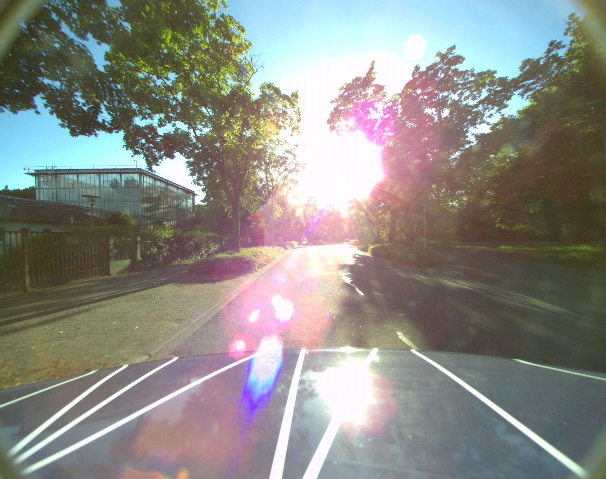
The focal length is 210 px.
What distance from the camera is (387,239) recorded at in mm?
45243

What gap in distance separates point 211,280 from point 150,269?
179 inches

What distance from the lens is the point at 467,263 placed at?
11.0m

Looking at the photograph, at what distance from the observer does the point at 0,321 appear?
13.9 feet

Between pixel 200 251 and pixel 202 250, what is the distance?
189mm

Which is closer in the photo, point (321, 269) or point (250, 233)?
point (321, 269)

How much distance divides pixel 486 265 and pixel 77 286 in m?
16.6

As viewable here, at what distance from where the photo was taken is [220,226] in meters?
30.5

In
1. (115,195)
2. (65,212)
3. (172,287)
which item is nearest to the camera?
(172,287)

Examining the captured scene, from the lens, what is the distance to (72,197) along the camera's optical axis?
1202 inches

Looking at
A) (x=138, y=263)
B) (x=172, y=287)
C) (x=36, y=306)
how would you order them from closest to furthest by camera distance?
(x=36, y=306) < (x=172, y=287) < (x=138, y=263)

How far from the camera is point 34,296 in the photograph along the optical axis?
599cm

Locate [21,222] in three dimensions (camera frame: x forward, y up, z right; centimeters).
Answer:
(1900, 172, -2527)

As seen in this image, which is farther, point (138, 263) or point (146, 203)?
point (146, 203)

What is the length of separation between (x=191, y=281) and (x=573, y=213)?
19.4 meters

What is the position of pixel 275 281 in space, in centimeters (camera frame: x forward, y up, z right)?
(839, -155, -115)

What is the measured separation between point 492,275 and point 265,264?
1056 centimetres

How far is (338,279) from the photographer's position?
8.03 metres

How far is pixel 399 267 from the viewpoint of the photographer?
37.4ft

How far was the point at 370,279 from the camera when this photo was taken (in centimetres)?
811

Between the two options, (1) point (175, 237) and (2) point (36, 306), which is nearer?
(2) point (36, 306)

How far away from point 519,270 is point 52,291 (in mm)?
16737

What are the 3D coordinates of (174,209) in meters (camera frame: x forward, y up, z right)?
(38.60, 5.81, -23.61)
